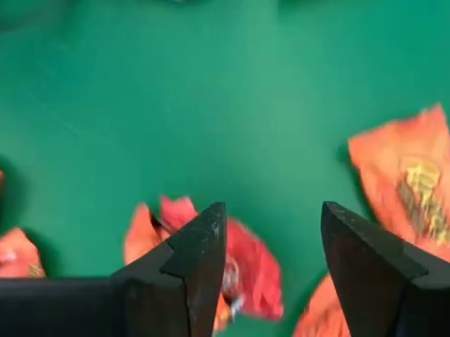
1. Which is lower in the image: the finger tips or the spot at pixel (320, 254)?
the spot at pixel (320, 254)
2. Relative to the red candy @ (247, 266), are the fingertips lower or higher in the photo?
higher
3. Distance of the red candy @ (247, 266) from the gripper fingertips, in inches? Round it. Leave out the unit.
2
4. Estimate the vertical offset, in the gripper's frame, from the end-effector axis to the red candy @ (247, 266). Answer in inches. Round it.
down: 2
